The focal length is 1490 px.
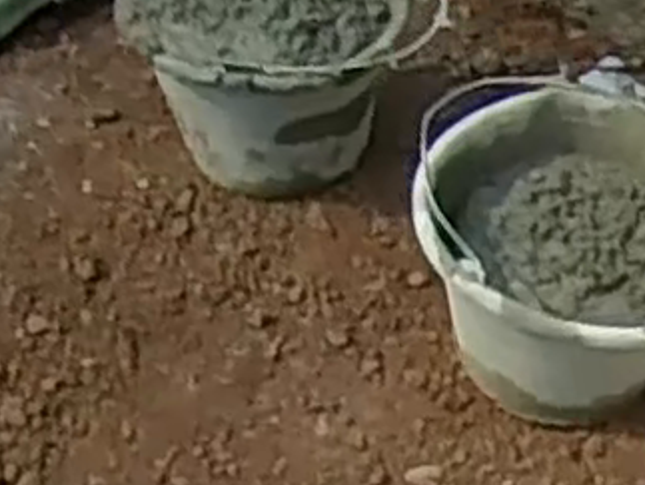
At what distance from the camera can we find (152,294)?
161.0cm

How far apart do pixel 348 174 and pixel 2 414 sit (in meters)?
0.454

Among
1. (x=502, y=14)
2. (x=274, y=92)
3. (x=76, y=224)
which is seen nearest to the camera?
(x=274, y=92)

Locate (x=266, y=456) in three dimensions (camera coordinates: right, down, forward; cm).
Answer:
(-5.4, 20.9, 146.7)

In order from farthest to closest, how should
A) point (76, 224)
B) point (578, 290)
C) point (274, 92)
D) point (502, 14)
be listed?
1. point (502, 14)
2. point (76, 224)
3. point (274, 92)
4. point (578, 290)

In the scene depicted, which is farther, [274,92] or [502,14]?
[502,14]

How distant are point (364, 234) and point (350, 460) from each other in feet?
0.926

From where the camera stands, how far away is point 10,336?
159.6 centimetres

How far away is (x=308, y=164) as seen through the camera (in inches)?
65.02

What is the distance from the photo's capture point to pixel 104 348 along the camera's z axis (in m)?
1.572

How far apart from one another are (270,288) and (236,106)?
0.196 metres

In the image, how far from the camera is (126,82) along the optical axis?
1908mm

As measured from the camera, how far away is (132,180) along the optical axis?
173.8 centimetres

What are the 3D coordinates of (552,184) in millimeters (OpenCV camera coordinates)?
(226, -57, 1451)

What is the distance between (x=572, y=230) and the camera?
139.4 centimetres

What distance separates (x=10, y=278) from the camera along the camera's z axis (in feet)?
5.429

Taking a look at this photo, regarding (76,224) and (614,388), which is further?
(76,224)

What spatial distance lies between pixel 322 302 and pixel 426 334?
4.65 inches

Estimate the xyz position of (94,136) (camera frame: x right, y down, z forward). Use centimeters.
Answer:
(-27.5, -12.8, 181.6)

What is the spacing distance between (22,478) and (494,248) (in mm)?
515

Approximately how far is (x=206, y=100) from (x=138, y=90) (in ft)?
1.138

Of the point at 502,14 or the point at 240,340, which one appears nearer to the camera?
the point at 240,340

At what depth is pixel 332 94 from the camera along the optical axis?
1553 mm
